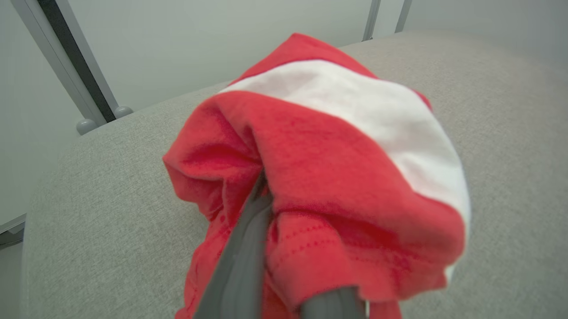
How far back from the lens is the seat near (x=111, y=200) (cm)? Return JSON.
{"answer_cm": 18}
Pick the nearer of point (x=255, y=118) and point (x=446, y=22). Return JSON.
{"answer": "point (x=255, y=118)"}
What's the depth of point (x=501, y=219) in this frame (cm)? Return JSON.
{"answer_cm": 16}
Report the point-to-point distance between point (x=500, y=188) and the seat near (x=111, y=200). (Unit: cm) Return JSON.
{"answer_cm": 34}
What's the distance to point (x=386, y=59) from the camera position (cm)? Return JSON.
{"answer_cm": 39}
